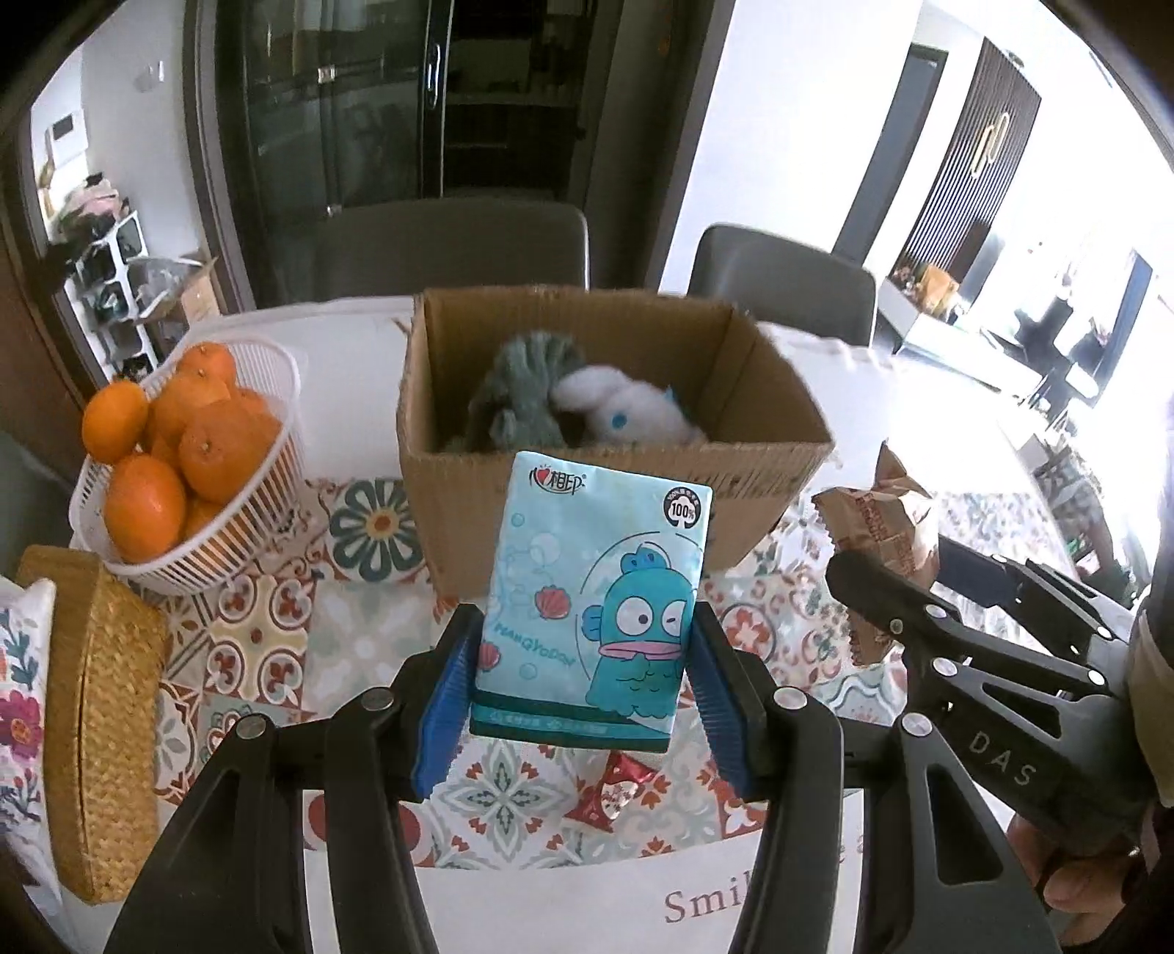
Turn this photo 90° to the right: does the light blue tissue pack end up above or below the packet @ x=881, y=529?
Above
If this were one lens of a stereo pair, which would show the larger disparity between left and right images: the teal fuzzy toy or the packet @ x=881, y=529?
The packet
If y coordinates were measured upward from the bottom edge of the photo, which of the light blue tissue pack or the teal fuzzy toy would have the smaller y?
The light blue tissue pack
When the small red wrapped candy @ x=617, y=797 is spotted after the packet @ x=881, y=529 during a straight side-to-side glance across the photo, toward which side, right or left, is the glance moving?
Left
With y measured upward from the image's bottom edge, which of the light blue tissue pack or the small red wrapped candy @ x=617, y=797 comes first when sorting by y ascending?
The small red wrapped candy
